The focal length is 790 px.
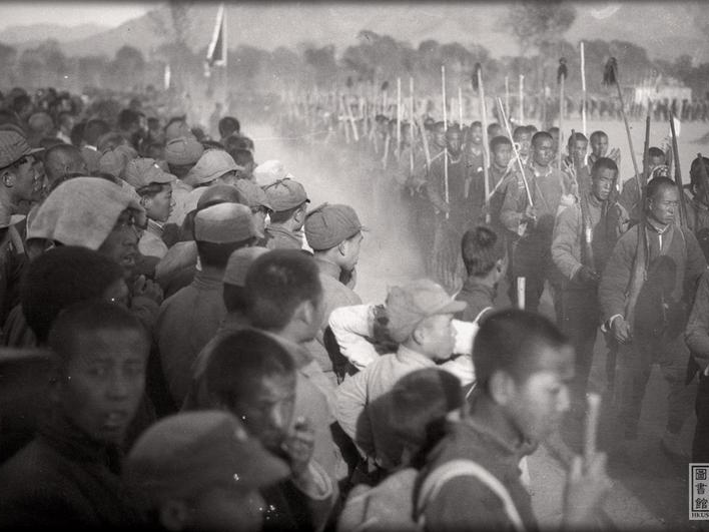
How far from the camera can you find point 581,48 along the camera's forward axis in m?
8.71

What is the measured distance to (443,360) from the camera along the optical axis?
10.6ft

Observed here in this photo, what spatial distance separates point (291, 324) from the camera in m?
2.85

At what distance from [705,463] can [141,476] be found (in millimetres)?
3399

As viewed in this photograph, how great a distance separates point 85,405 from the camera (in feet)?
7.24

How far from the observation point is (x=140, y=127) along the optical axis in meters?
13.2

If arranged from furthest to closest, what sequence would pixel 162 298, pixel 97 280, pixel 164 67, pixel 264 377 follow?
pixel 164 67, pixel 162 298, pixel 97 280, pixel 264 377

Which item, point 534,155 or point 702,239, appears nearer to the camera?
point 702,239

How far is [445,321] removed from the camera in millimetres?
3002

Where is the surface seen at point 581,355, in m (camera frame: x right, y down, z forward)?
(1.77, 0.70, 6.22)

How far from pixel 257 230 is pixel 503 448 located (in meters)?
2.29

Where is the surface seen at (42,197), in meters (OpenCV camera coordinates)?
(-2.24, -0.49, 5.67)

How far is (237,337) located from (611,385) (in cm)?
458

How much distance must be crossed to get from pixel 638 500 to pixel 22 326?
3.40m

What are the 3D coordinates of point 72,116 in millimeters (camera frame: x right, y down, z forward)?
(-5415, -2866, 15170)

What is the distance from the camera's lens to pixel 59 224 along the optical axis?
333 cm

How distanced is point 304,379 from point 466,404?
2.09 feet

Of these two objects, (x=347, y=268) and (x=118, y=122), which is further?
(x=118, y=122)

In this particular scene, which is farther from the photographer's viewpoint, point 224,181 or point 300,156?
point 300,156

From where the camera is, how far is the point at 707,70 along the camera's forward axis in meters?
16.8

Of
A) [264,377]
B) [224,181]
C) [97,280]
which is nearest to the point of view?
[264,377]

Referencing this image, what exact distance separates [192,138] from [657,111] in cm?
1326

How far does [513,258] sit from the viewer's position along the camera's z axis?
795cm
